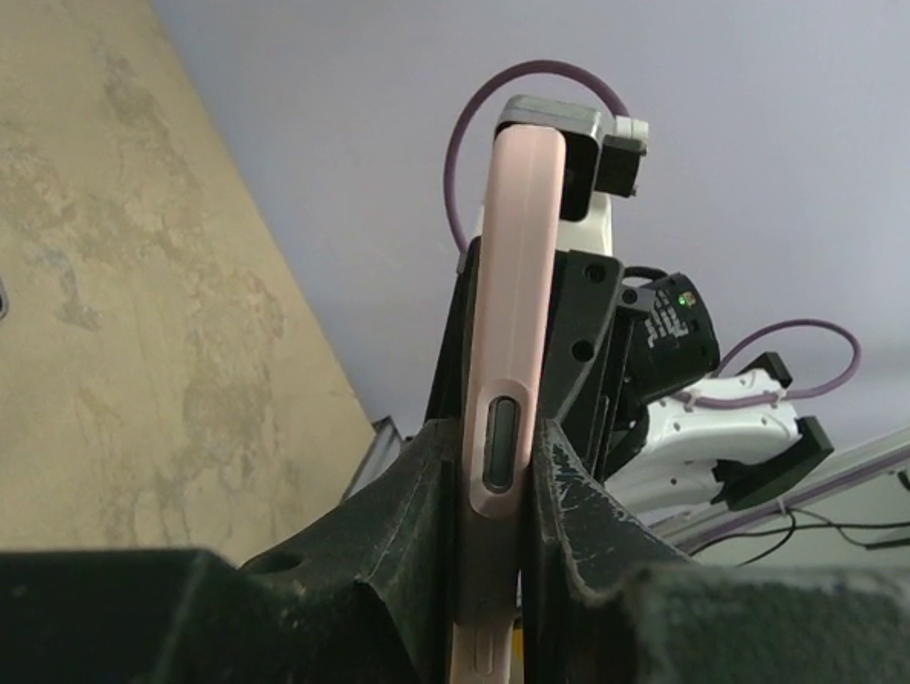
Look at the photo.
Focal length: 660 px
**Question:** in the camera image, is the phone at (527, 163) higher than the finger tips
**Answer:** Yes.

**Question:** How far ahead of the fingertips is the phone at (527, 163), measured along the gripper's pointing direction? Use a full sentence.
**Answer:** To be level with the phone at (527, 163), the gripper must still advance 0.008 m.

